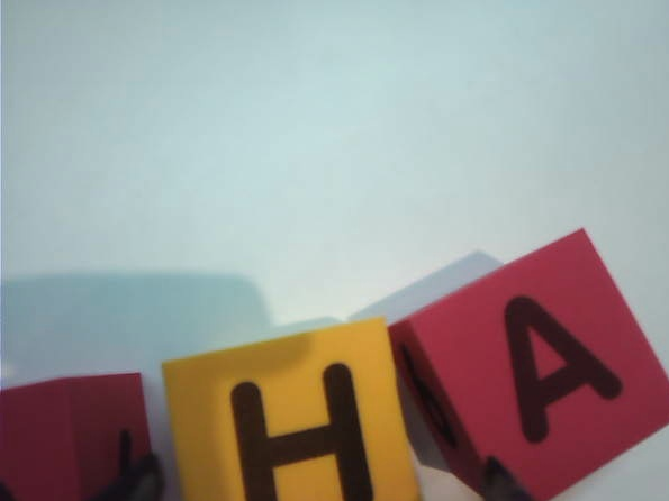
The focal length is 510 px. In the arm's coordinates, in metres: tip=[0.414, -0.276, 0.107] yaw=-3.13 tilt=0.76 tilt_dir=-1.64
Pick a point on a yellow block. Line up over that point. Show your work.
Yellow block: at (271, 468)
Spot straight below the gripper: (320, 466)
Offset right in the image ≈ -0.010 m
Offset up in the image ≈ 0.000 m
Image right, in the arm's axes = (cos(yaw), sin(yaw)) = (cos(-3.13), sin(-3.13)) = (-1.000, -0.012)
Image up, in the arm's axes = (-sin(yaw), cos(yaw)) = (0.012, -1.000)
Move = offset right * image right + offset up * image up = -0.010 * (-1.000, -0.012) + 0.000 * (0.012, -1.000) = (0.010, 0.000) m
New position = tip + move = (0.414, -0.276) + (0.010, 0.000) = (0.424, -0.276) m
Length of the move = sqrt(0.010^2 + 0.000^2) = 0.010 m
Already lined up (within 0.02 m)? 0.010 < 0.02, so yes
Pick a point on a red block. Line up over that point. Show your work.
Red block: at (531, 367)
Spot straight below the gripper: (320, 466)
Offset right in the image ≈ 0.046 m
Offset up in the image ≈ 0.022 m
Image right, in the arm's axes = (cos(yaw), sin(yaw)) = (cos(-3.13), sin(-3.13)) = (-1.000, -0.012)
Image up, in the arm's axes = (-sin(yaw), cos(yaw)) = (0.012, -1.000)
Move = offset right * image right + offset up * image up = 0.046 * (-1.000, -0.012) + 0.022 * (0.012, -1.000) = (-0.046, -0.023) m
New position = tip + move = (0.414, -0.276) + (-0.046, -0.023) = (0.368, -0.299) m
Length of the move = sqrt((-0.046)^2 + (-0.023)^2) = 0.051 m
Already lined up (within 0.02 m)? 0.051 >= 0.02, so no
